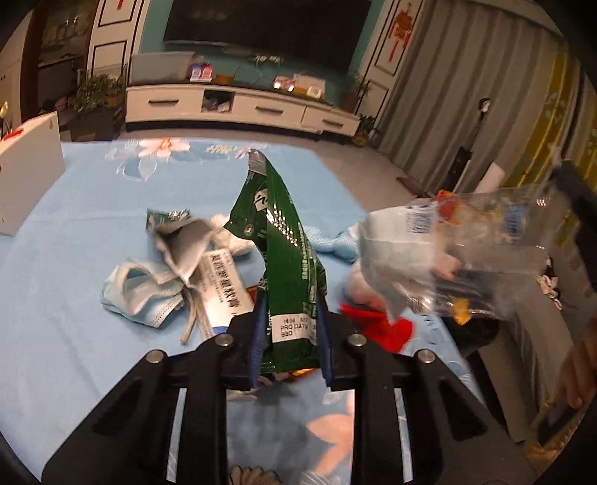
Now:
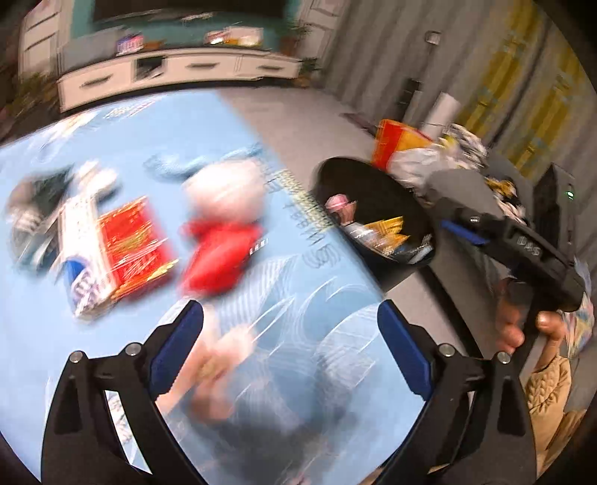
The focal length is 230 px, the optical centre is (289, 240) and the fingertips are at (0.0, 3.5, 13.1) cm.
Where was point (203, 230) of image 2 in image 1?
[365, 321]
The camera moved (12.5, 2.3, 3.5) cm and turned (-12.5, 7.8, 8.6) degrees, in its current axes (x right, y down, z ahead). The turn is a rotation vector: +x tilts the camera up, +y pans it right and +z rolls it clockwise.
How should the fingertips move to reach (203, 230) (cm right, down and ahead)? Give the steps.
In image 1: (365, 321)
Lens distortion: too large to triangulate
Depth: about 18.4 cm
Right of the camera: about -7.2 cm
Down from the camera: about -0.9 cm
Offset = (right, down, depth) - fingertips = (-7.2, -0.9, 18.4) - (0.0, 3.5, 13.1) = (-7.2, -4.4, 5.3) cm
Is that point where the fingertips would close? no
